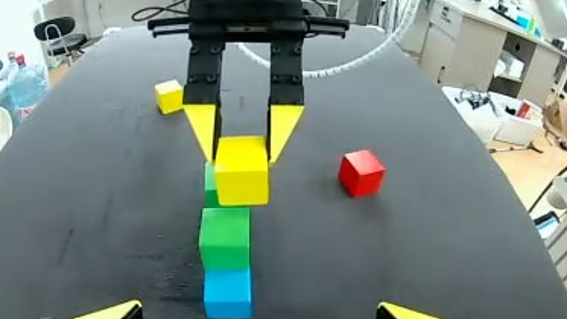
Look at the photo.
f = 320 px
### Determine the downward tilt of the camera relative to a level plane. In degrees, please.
~41 degrees

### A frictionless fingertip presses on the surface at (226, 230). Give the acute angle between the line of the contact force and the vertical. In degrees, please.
~1 degree

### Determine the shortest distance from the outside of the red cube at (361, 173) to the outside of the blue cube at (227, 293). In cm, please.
~14 cm

